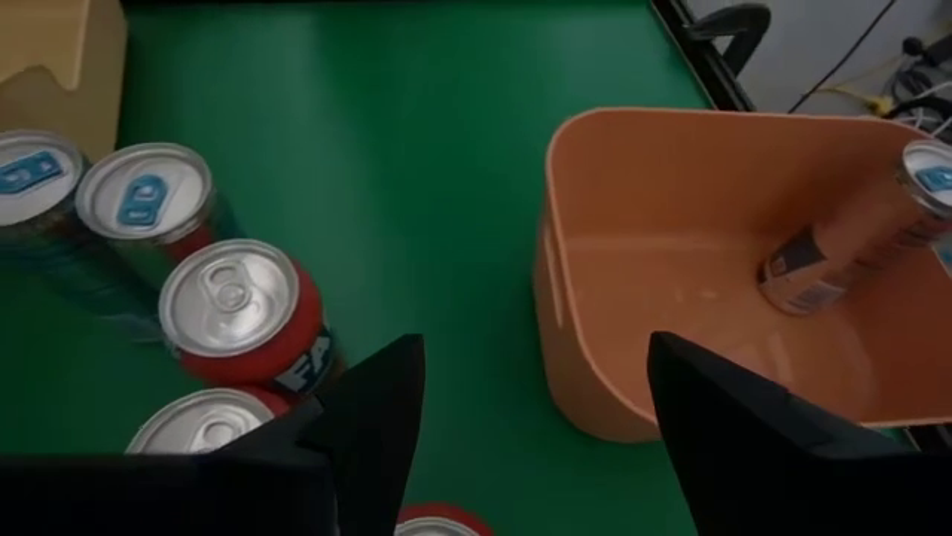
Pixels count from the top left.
The up/down move of the end effector in its own frame that lines it up with the dark can at x=150, y=201 is 11 mm up.
In this image, the orange bin at x=682, y=188 sits on the gripper's right.
The left/right gap between the gripper fingers and the dark can at x=150, y=201 measures 152 mm left.
The straight-line distance between the gripper tips and the red can at x=240, y=300 is 144 mm.
